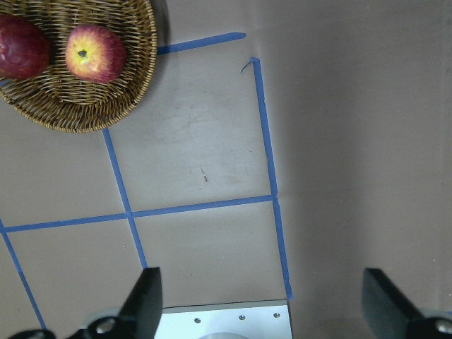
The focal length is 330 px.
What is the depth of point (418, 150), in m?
0.465
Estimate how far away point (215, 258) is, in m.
0.549
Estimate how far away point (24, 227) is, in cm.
55.6
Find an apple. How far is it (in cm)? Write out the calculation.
Pixel: (96, 54)
Edge pixels: (89, 80), (102, 26)
Span in pixels = √((102 − 89)² + (80 − 26)²) = 56 px
Physical span ≈ 6.8 cm
Depth = focal length × physical span / span in pixels = 330 × 6.8 / 56 = 40.1 cm
